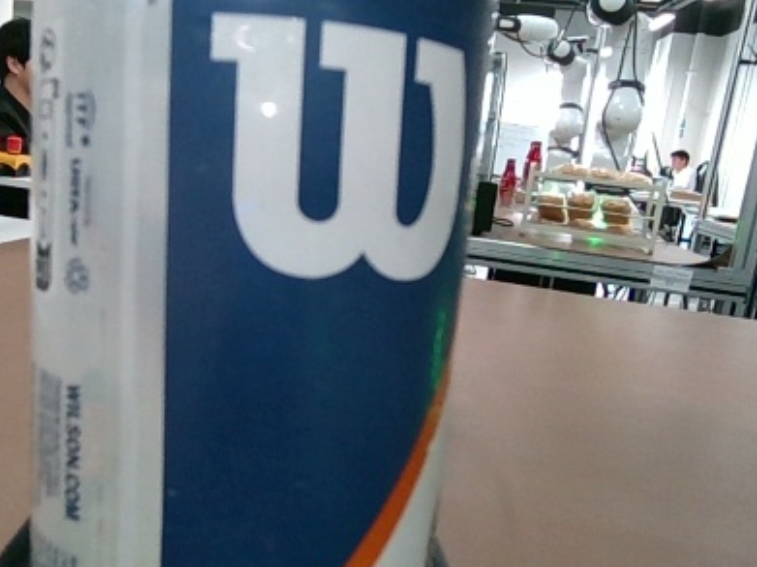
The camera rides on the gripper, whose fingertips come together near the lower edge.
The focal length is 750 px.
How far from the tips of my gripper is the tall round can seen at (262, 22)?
My estimate: 0.126 m.
